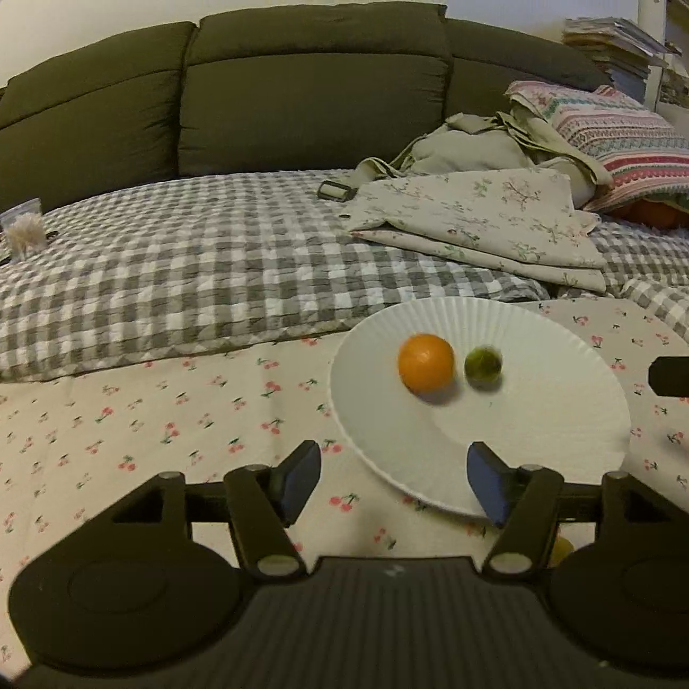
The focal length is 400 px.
To move the striped pillow near (x=647, y=159) toward the frame edge it is already nearest, should the wrist yaw left or right?
(1) left
(2) right
=> 1
Suppose a fan blew on the cherry-print cloth near (x=61, y=448) from the side that faces the centre of the picture. Which way would it get pushed, right or left?
(1) left
(2) right
=> 1
